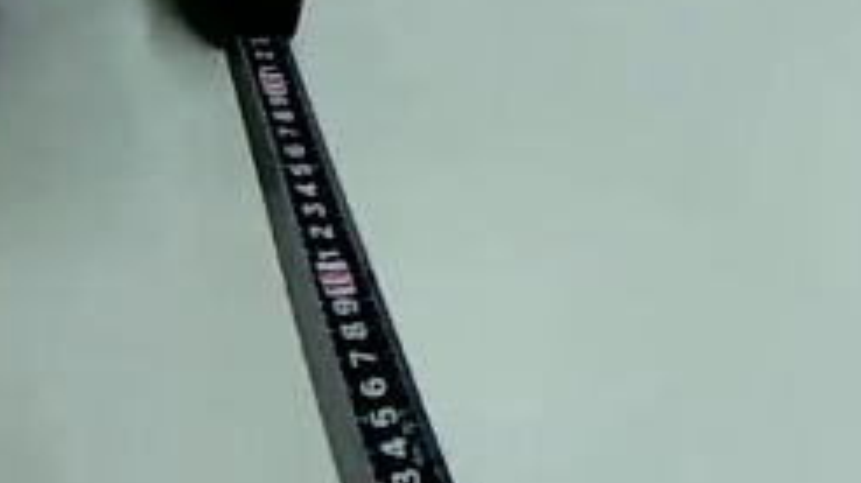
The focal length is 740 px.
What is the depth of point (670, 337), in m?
0.251
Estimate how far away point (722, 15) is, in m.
0.379
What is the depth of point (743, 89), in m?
0.340
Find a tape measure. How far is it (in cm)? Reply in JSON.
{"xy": [390, 467], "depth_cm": 20.1}
